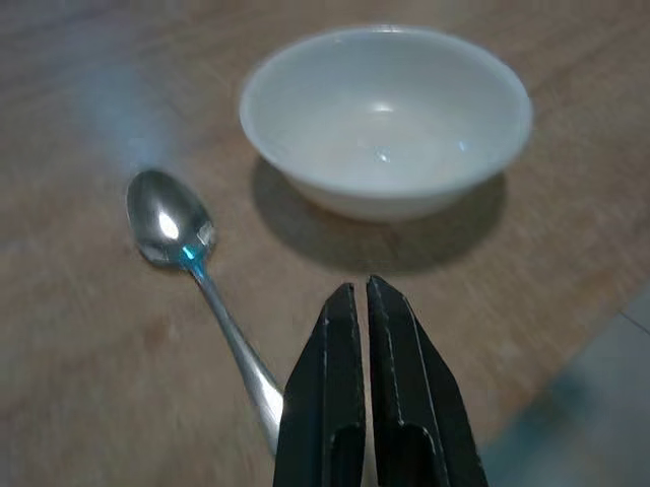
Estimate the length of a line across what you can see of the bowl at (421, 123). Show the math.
Physical span ≈ 13.7 cm
Edge pixels: (241, 123), (530, 123)
Span in pixels = 530 − 241 = 289 px
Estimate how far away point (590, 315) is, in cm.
17.8
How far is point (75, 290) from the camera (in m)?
0.187
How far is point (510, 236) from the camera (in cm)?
20.2
